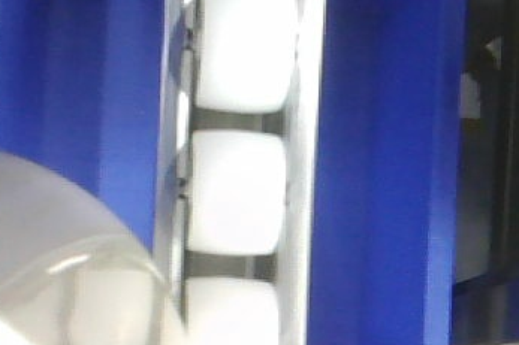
For a two-finger grasp, how wide is the white foam block at 237,203? (Unit: millimetres) Digits only.
=> 24
i need the depth for the white foam block at 237,203
(Unit: millimetres) Digits only.
=> 188
